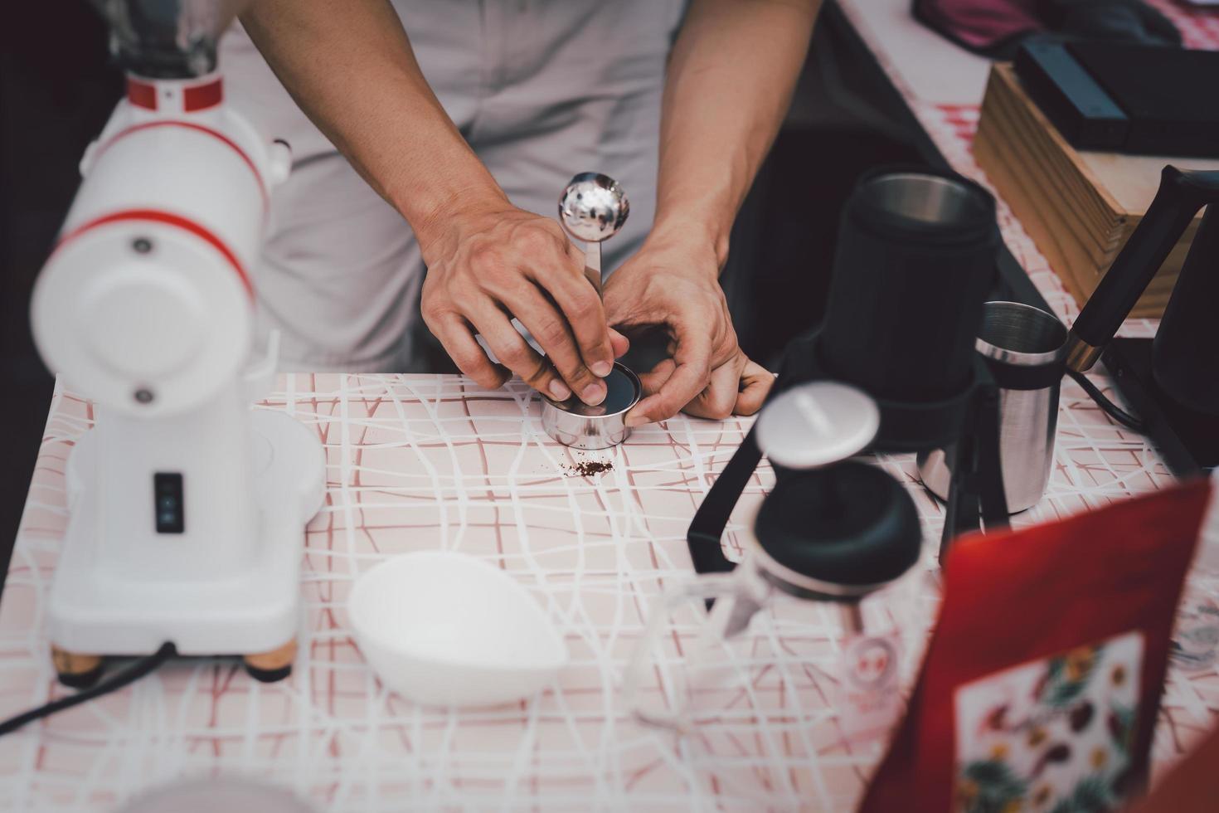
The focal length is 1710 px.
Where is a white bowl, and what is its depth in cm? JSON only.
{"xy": [453, 631], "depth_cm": 89.8}
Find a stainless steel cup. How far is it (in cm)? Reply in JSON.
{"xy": [1021, 400], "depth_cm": 98.5}
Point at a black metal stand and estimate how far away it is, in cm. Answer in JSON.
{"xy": [894, 435], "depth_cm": 84.3}
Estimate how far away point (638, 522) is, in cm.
101.8
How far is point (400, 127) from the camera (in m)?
1.185
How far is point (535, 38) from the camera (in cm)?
140.5
